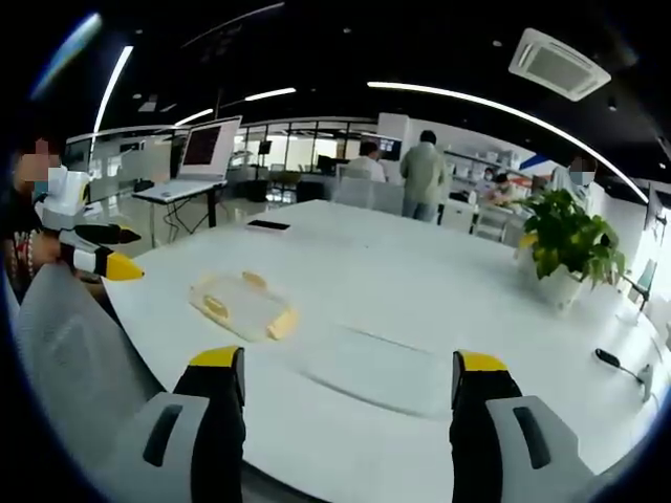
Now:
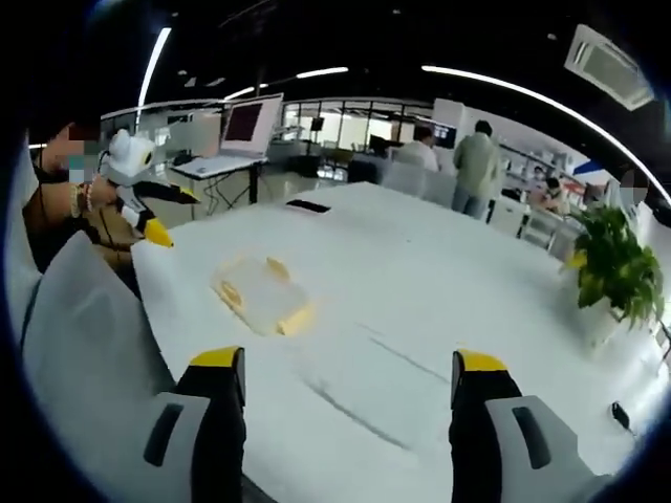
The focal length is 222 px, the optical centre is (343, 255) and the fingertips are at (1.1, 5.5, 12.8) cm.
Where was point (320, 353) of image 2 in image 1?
[312, 350]
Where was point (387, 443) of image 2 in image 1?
[397, 415]
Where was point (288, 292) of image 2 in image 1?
[271, 300]
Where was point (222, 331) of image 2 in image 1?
[210, 341]
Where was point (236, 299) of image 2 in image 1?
[221, 311]
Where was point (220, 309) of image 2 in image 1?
[205, 323]
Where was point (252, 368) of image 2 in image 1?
[250, 372]
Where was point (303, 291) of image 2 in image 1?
[284, 299]
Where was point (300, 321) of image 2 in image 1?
[287, 325]
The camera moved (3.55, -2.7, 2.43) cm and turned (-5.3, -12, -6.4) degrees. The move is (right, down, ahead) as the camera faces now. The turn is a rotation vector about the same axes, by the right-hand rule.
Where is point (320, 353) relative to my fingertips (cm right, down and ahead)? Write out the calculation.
In image 1: (312, 350)
Lens distortion: small
Corrected for the turn = (312, 350) rotated by (5.3, 12, 6.4) degrees = (350, 324)
Parallax in x = 350 - 320 = 30 px
Pixels from centre = 350 - 343 = 7 px
Depth = (focal length * move right - pixels from centre * move ahead) / parallax = (222 * 3.55 - 7 * 2.43) / 30 = (788.1 - 17.01) / 30 = 771.09 / 30 = 25.7 cm
Right of the camera ~ -2.9 cm
Down from the camera ~ 12.3 cm
From the fingertips = (right, down, depth) - fingertips = (-2.9, 12.3, 25.7) - (1.1, 5.5, 12.8) = (-4.0, 6.8, 12.9) cm
Between the fingers? no
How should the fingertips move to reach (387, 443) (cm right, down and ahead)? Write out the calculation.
In image 1: (397, 415)
Lens distortion: too large to triangulate
Depth ~ 16.1 cm
Right of the camera ~ 4.4 cm
Down from the camera ~ 19.2 cm
From the fingertips = (right, down, depth) - fingertips = (4.4, 19.2, 16.1) - (1.1, 5.5, 12.8) = (3.3, 13.7, 3.3) cm
Between the fingers? no
